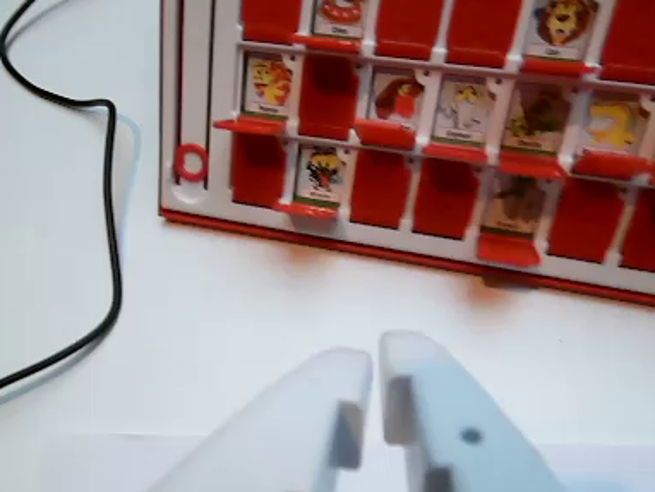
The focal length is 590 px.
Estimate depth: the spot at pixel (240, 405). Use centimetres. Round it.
27 cm
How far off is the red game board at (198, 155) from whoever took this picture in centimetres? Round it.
31 cm
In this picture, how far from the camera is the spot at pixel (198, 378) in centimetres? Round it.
28 cm
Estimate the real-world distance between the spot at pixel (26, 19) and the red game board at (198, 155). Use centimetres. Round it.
21 cm
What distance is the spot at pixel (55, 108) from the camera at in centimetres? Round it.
38 cm
